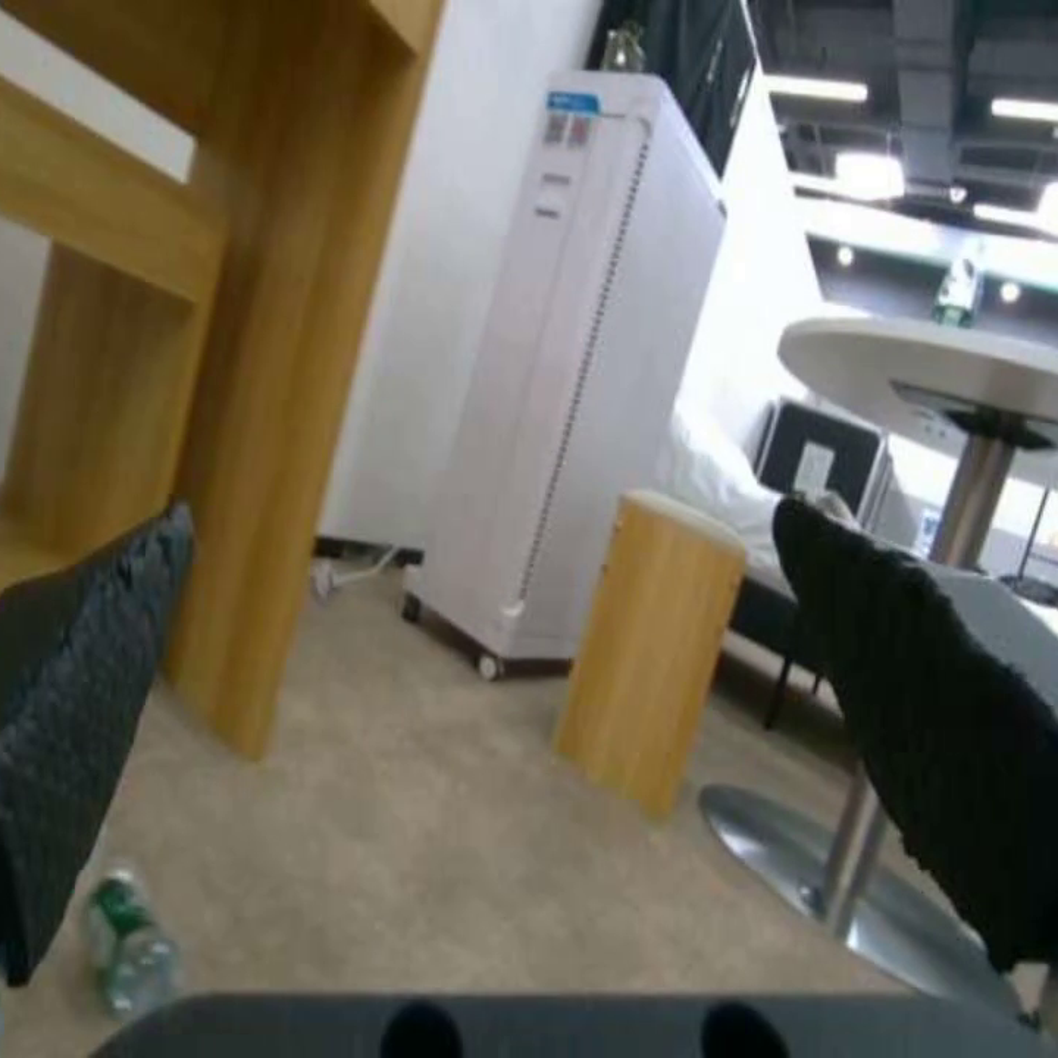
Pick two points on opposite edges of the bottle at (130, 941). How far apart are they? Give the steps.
Physical span ≈ 5.5 cm
Edge pixels: (91, 958), (160, 929)
Apparent span = √((160 - 91)² + (958 - 929)²) = 75 px
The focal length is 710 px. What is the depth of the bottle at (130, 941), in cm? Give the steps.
Distance = focal length · physical span / apparent span = 710 · 5.5 / 75 = 52.1 cm
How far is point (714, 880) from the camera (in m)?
1.14
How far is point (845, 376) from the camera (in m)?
1.33
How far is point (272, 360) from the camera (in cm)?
89.1
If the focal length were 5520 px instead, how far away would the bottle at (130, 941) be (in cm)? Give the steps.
Distance = focal length · physical span / apparent span = 5520 · 5.5 / 75 = 404.8 cm
